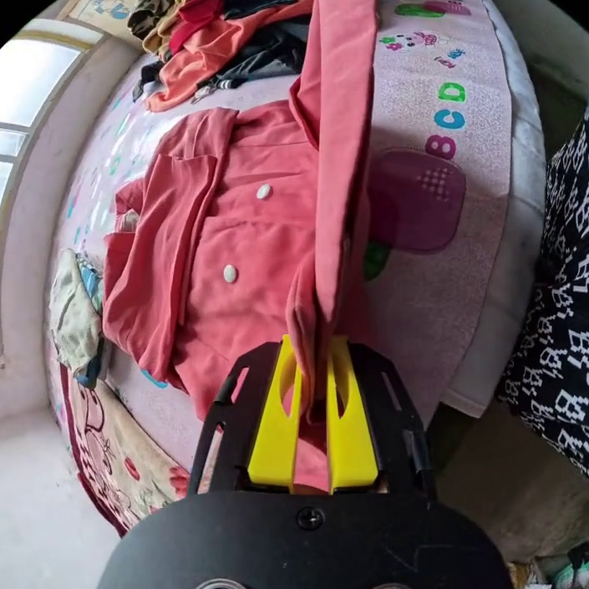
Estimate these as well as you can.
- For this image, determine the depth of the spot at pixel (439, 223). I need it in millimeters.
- about 314mm
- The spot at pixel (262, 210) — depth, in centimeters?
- about 43.6cm
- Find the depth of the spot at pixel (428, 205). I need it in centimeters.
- about 32.2cm
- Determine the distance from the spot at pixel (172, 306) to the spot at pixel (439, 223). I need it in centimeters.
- about 53.6cm
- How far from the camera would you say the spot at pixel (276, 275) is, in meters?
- about 0.395m
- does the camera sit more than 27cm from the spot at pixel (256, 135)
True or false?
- true
